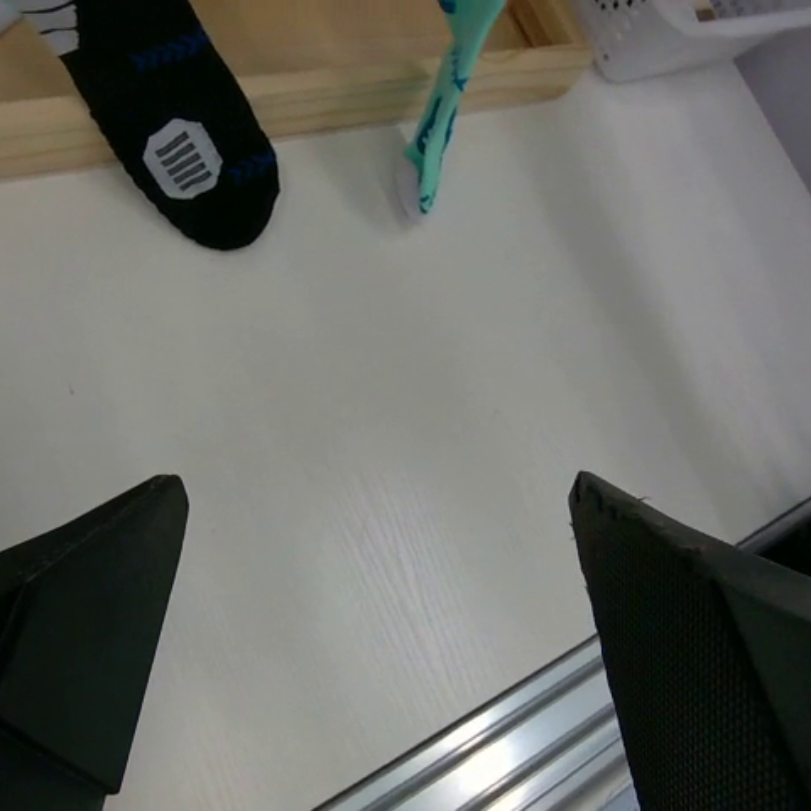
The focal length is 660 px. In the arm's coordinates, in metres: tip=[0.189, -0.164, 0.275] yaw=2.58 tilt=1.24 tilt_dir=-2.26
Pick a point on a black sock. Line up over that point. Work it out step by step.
Black sock: pixel (168, 105)
Going straight down, the gripper lands at: (223, 586)
Gap right in the picture: about -0.062 m
Gap up in the picture: about 0.265 m
Picture right, in the arm's axes = (cos(yaw), sin(yaw)) = (cos(2.58), sin(2.58)) = (-0.846, 0.533)
Picture up, in the arm's axes = (-sin(yaw), cos(yaw)) = (-0.533, -0.846)
Move = gap right * picture right + gap up * picture up = -0.062 * (-0.846, 0.533) + 0.265 * (-0.533, -0.846) = (-0.089, -0.257) m
New position = tip + move = (0.189, -0.164) + (-0.089, -0.257) = (0.100, -0.421) m
Distance to move = sqrt((-0.089)^2 + (-0.257)^2) = 0.272 m
Lined up before moving (within 0.02 m)? 0.272 >= 0.02, so no
